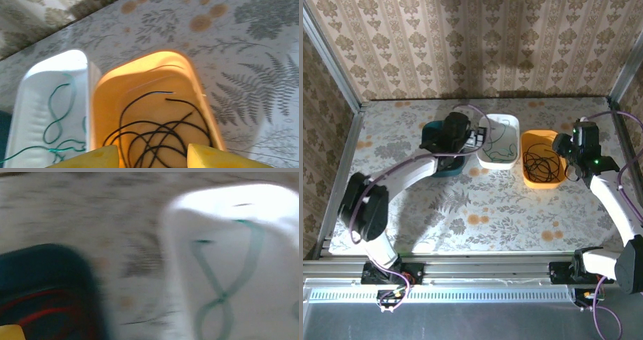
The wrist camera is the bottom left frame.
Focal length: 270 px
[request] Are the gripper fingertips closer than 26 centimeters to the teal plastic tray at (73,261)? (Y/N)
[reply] Y
